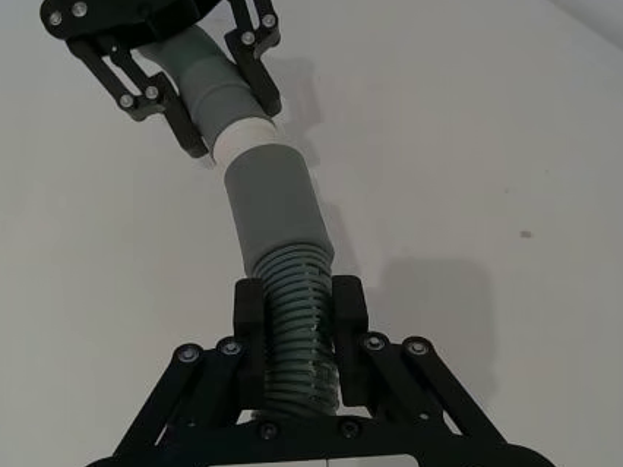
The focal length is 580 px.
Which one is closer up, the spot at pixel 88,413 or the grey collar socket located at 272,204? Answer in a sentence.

The grey collar socket located at 272,204 is nearer.

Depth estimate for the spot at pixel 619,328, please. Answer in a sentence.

That's 258 mm.

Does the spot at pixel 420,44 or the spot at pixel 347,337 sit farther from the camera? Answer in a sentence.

The farther one is the spot at pixel 420,44.

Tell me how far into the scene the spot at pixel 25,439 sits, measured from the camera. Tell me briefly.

Close to 243 mm.

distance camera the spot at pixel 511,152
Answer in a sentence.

The depth is 317 mm.

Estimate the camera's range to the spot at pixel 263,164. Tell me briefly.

About 187 mm from the camera.

